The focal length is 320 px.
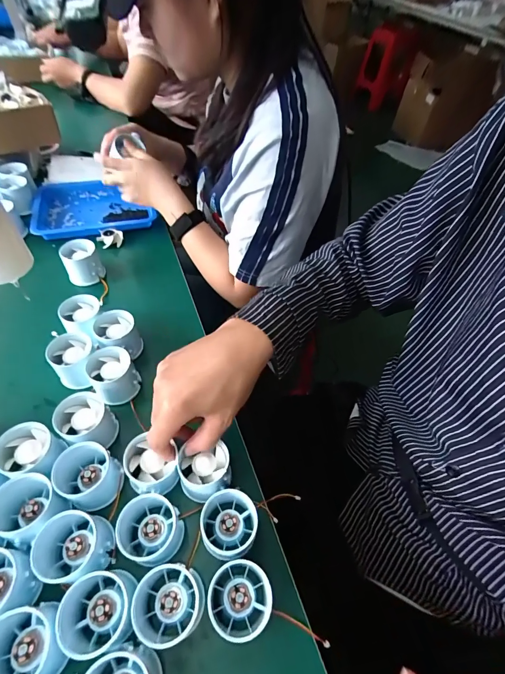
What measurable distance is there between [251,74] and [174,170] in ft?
0.997

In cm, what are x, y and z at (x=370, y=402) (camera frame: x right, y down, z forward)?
(21.4, 11.9, 58.8)

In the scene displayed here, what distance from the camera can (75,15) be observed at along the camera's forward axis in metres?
0.412

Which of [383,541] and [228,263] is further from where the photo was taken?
[228,263]

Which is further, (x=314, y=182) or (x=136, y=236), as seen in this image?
(x=136, y=236)

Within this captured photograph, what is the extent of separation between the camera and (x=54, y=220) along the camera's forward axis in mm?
642

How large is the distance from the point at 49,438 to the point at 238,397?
210 millimetres

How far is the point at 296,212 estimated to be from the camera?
475 mm

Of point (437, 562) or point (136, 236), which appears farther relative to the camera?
point (136, 236)

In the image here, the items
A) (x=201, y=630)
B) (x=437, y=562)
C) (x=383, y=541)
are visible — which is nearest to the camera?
(x=201, y=630)

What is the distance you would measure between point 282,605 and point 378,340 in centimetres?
74.3

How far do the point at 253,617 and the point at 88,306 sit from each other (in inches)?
16.09

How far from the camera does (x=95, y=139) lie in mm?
1014

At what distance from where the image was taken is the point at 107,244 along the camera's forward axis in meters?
0.596

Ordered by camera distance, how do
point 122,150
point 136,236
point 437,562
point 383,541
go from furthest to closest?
point 136,236 > point 122,150 > point 383,541 > point 437,562

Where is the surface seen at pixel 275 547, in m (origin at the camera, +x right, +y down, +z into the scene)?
(0.023, 0.210, 0.325)

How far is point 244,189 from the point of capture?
464mm

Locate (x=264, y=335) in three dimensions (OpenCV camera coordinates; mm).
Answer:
(12, -2, 306)

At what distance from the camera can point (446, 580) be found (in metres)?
0.401

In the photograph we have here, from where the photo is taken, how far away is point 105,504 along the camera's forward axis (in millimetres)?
335

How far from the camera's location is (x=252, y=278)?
521 mm

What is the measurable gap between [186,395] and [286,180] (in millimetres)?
319

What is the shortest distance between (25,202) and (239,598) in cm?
74.1
